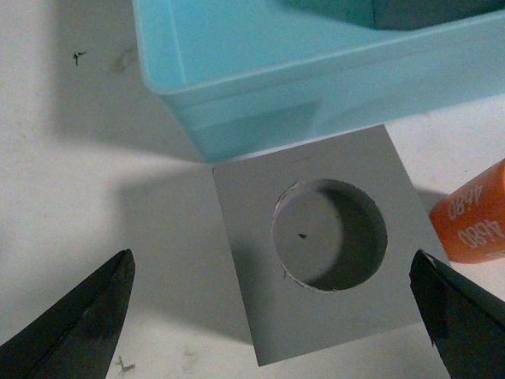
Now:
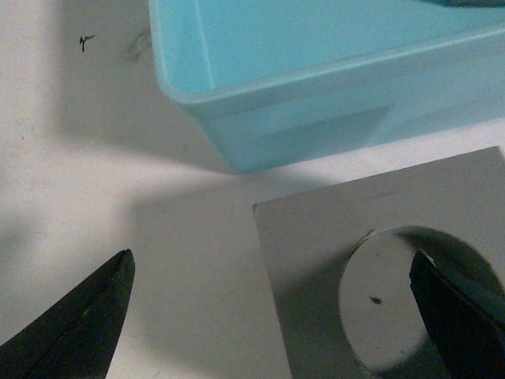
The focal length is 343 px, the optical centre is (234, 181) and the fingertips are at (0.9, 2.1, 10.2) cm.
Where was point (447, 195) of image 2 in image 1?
[347, 157]
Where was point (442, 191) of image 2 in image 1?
[344, 154]
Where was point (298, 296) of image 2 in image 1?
[245, 232]
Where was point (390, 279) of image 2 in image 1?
[313, 220]
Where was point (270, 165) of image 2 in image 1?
[234, 153]
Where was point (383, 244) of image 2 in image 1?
[307, 196]
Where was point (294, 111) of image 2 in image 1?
[244, 102]
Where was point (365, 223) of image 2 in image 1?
[290, 178]
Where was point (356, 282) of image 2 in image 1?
[287, 222]
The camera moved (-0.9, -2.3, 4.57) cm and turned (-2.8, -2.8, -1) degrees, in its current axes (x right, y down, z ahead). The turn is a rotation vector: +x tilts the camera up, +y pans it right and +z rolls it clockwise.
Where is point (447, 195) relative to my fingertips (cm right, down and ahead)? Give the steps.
Same point in image 1: (347, 157)
Lens distortion: small
Without the rotation = (347, 157) rotated by (2.8, 2.8, 1) degrees = (367, 142)
Shift in x = 367 − 447 = -80 px
Pixels from centre = 367 − 234 = 133 px
Depth = (focal length × move right − pixels from centre × move ahead) ÷ shift = (343 × (-0.9) − 133 × 4.57) ÷ (-80) = (-308.7 − 607.81) ÷ (-80) = -916.51 ÷ (-80) = 11.5 cm
Right of the camera = (x − centre x) × depth ÷ focal length = (447 − 234) × 11.5 ÷ 343 = 7.1 cm
Down from the camera = (y − centre y) × depth ÷ focal length = (195 − 181) × 11.5 ÷ 343 = 0.5 cm
From the fingertips = (right, down, depth) − fingertips = (7.1, 0.5, 11.5) − (0.9, 2.1, 10.2) = (6.2, -1.6, 1.3) cm
If I closed now, would that point be between the fingertips? no
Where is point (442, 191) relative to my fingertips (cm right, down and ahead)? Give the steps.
Same point in image 1: (344, 154)
Lens distortion: small
Without the rotation = (344, 154) rotated by (2.8, 2.8, 1) degrees = (364, 139)
Shift in x = 364 − 442 = -78 px
Pixels from centre = 364 − 234 = 130 px
Depth = (focal length × move right − pixels from centre × move ahead) ÷ shift = (343 × (-0.9) − 130 × 4.57) ÷ (-78) = (-308.7 − 594.1) ÷ (-78) = -902.8 ÷ (-78) = 11.6 cm
Right of the camera = (x − centre x) × depth ÷ focal length = (442 − 234) × 11.6 ÷ 343 = 7.0 cm
Down from the camera = (y − centre y) × depth ÷ focal length = (191 − 181) × 11.6 ÷ 343 = 0.3 cm
From the fingertips = (right, down, depth) − fingertips = (7.0, 0.3, 11.6) − (0.9, 2.1, 10.2) = (6.1, -1.8, 1.4) cm
If I closed now, would that point be between the fingertips? no
